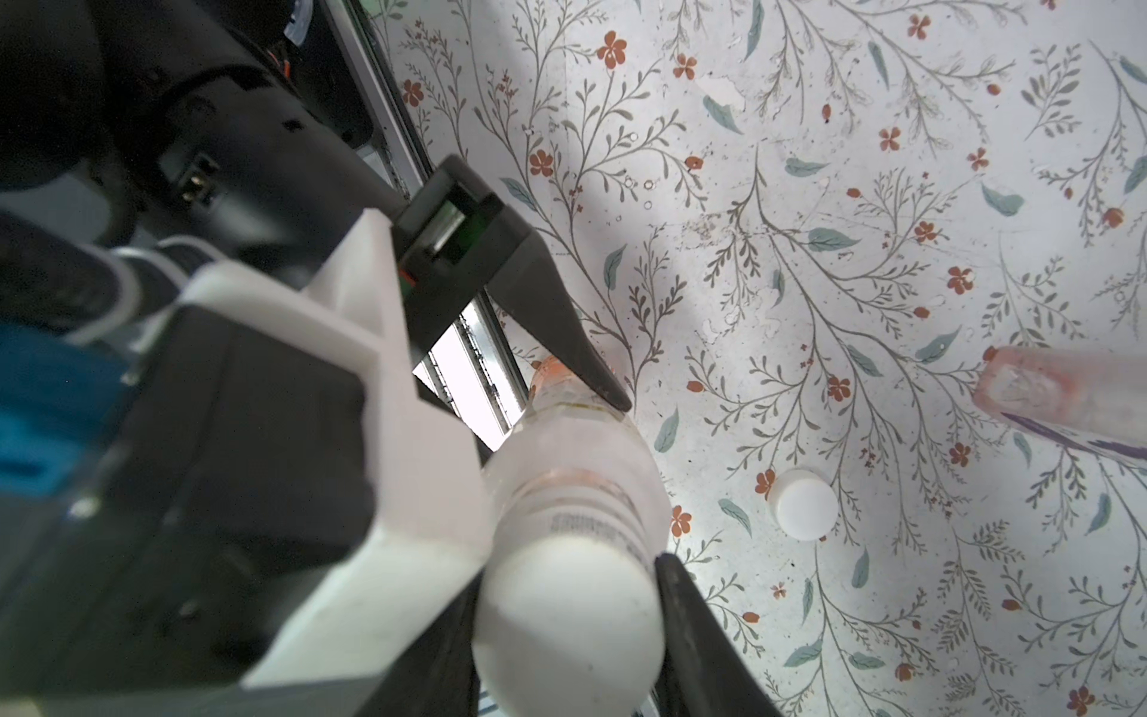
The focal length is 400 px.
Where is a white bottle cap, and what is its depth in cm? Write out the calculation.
Position in the image: (802, 499)
Opposite edges: (780, 527), (825, 482)
Apparent size = √((825 − 780)² + (527 − 482)²) = 64 px
Physical size ≈ 3.9 cm
Depth = focal length × physical size ÷ apparent size = 400 × 3.9 ÷ 64 = 24.4 cm
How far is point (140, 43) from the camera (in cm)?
9.7
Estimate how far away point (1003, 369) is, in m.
0.246
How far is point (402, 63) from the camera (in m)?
0.257
